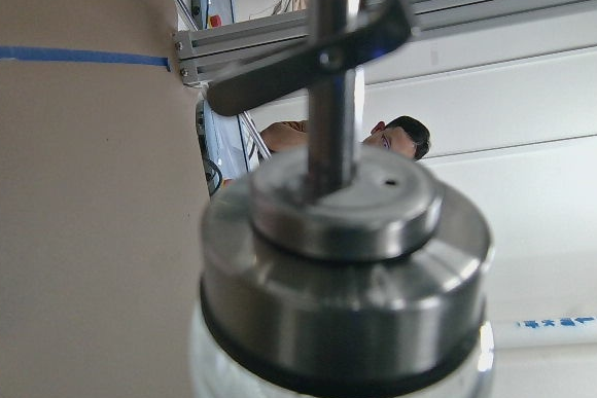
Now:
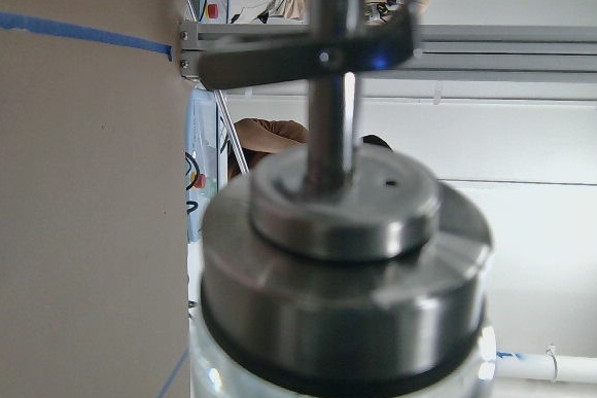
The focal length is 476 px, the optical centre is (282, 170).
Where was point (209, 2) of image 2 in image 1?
[211, 14]
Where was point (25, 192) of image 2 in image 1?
[36, 205]
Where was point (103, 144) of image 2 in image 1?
[110, 156]
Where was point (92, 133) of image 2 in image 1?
[97, 146]
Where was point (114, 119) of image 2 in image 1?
[119, 132]
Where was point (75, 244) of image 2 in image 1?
[96, 250]
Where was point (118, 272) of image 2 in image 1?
[147, 274]
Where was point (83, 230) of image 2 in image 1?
[103, 237]
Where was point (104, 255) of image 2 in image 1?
[129, 259]
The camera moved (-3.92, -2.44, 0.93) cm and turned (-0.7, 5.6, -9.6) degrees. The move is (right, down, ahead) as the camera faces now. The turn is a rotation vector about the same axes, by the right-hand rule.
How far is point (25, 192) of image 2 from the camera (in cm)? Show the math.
Match in image 1: (36, 205)
Lens distortion: small
With the camera's turn undone = (36, 205) rotated by (0.7, -5.6, 9.6) degrees = (-28, 153)
Shift in x = -28 − 25 = -53 px
Pixels from centre = -28 − 282 = -310 px
Depth = (focal length × move right − pixels from centre × move ahead) / shift = (476 × (-3.92) − (-310) × 0.93) / (-53) = (-1865.92 − (-288.3)) / (-53) = -1577.62 / (-53) = 29.8 cm
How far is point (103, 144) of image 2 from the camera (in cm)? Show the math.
Match in image 1: (110, 156)
Lens distortion: small
With the camera's turn undone = (110, 156) rotated by (0.7, -5.6, 9.6) degrees = (61, 116)
Shift in x = 61 − 103 = -42 px
Pixels from centre = 61 − 282 = -221 px
Depth = (focal length × move right − pixels from centre × move ahead) / shift = (476 × (-3.92) − (-221) × 0.93) / (-42) = (-1865.92 − (-205.53)) / (-42) = -1660.39 / (-42) = 39.5 cm
